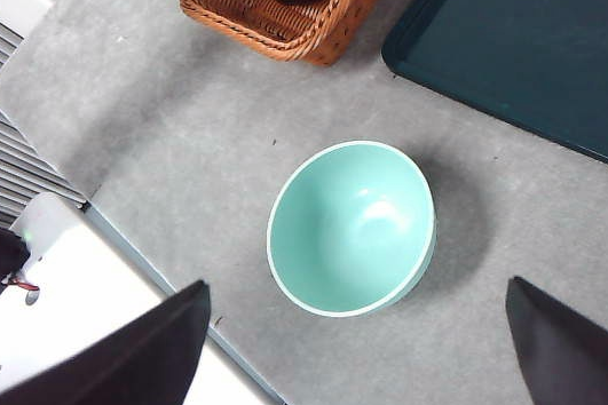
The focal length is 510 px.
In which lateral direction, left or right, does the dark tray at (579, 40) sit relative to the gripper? right
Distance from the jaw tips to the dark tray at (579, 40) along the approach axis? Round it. ~0.28 m
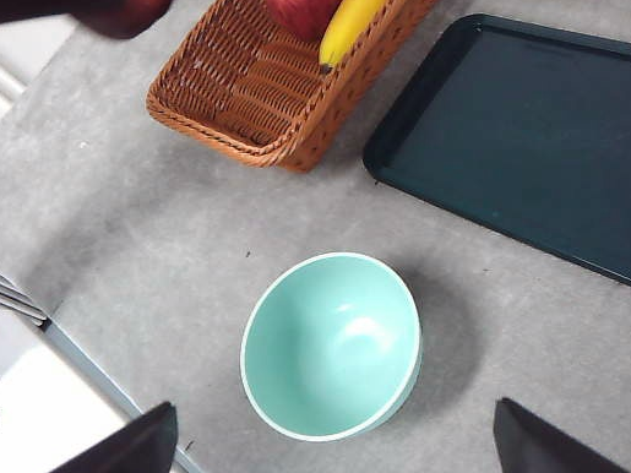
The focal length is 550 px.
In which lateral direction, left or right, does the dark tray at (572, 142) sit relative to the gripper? right
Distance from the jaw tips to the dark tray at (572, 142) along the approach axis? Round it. ~0.28 m
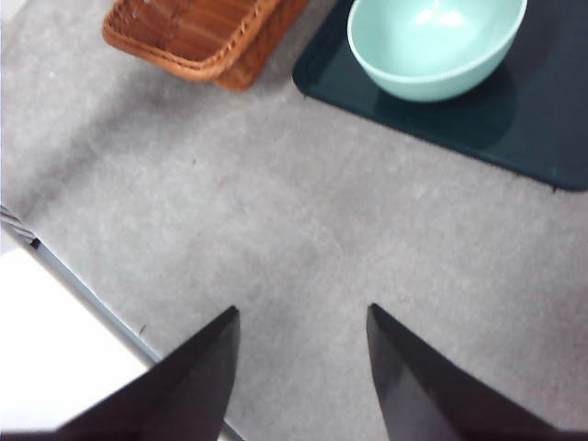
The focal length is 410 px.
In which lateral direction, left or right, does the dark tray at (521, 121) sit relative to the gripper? right
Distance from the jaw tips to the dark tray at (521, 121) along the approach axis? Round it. ~0.20 m
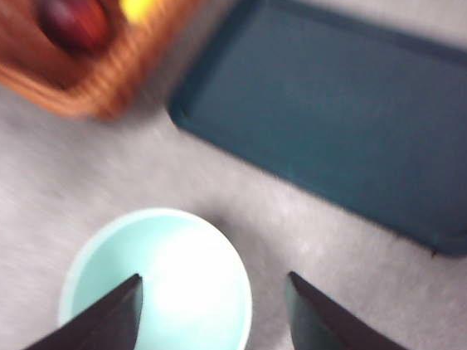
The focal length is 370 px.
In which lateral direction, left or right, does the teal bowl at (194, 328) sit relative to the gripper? left
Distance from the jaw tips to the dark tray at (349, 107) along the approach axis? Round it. ~0.20 m
